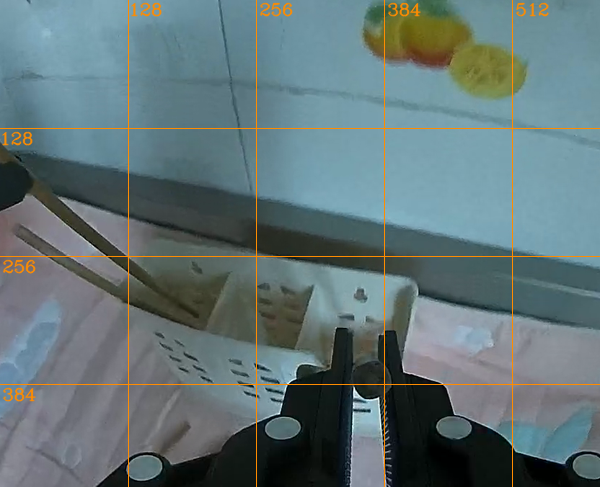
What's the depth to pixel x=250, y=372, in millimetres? 288 millimeters.
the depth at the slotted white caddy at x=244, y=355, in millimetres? 268 millimeters.
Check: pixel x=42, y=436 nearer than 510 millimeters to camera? Yes.
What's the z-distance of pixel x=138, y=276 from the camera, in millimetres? That's 296 millimeters.
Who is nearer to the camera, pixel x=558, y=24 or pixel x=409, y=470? Pretty sure it's pixel x=409, y=470.
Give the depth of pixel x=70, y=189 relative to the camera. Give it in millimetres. It's 452 millimeters away.
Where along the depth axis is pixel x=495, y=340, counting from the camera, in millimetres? 342 millimeters, roughly.
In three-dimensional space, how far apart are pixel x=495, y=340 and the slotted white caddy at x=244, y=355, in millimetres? I'd say 212 millimeters.
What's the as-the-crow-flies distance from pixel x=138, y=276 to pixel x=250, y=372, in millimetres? Estimated: 101 millimeters.
